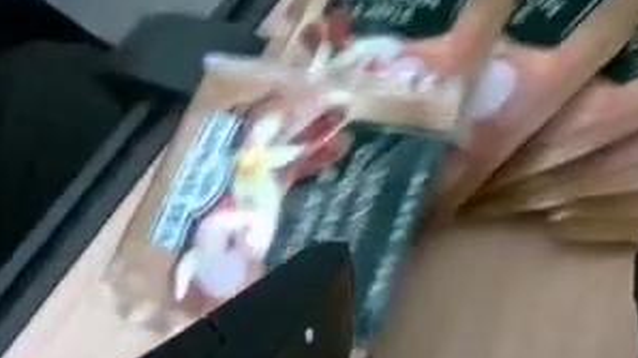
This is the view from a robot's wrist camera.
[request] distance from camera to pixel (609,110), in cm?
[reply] ~12.1 centimeters
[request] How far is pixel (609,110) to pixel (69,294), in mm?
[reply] ~126 millimeters
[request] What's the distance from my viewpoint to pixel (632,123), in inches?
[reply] ~4.7 inches
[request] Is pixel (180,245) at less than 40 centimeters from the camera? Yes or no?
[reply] yes
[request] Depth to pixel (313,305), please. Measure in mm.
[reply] ~82 millimeters
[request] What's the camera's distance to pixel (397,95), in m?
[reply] ~0.141 meters
